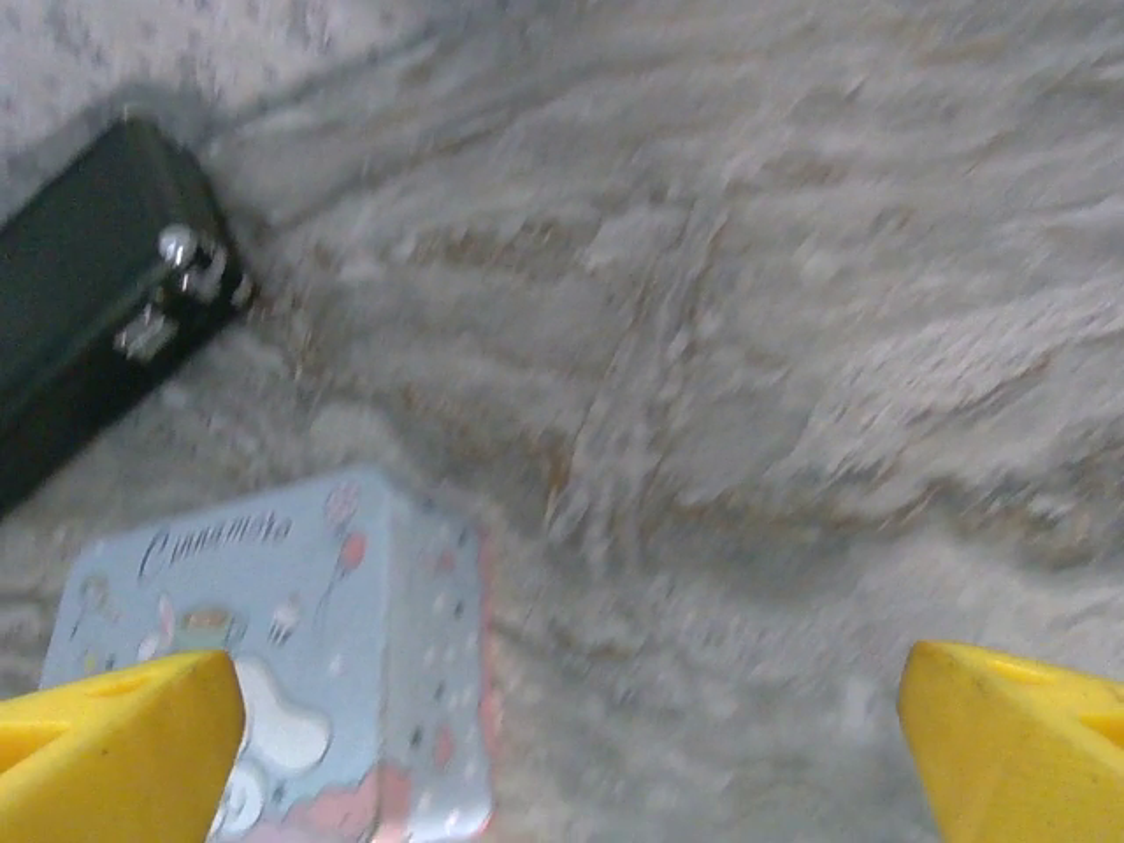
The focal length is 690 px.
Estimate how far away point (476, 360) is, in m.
0.353
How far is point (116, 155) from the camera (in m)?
0.484
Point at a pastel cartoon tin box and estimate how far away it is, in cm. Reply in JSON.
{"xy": [338, 583], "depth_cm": 23.6}
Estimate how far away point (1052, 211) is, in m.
0.261
